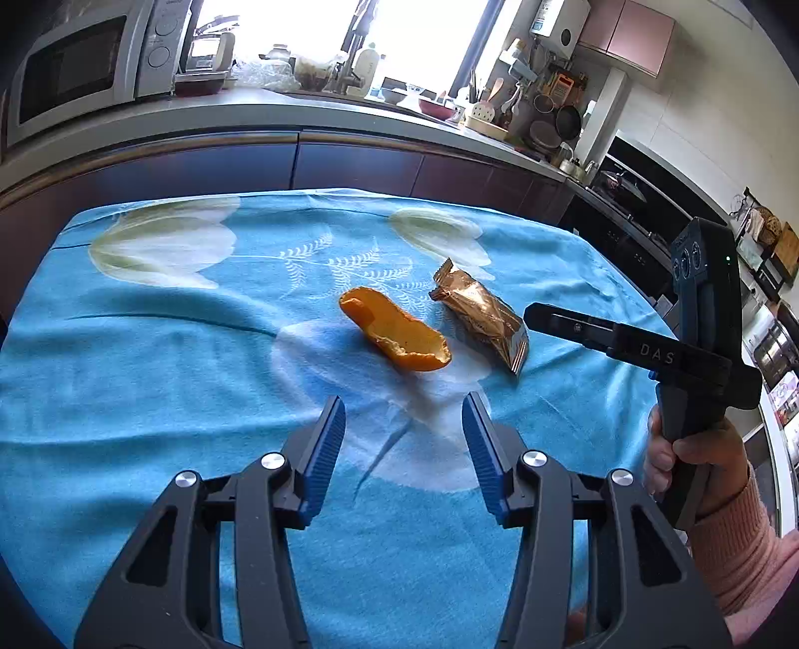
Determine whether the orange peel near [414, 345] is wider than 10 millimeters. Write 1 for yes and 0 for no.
1
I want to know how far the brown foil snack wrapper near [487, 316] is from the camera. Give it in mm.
228 millimeters.
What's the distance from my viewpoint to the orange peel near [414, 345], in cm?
18.7 centimeters.
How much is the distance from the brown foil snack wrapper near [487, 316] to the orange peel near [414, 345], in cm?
7.2 centimeters.
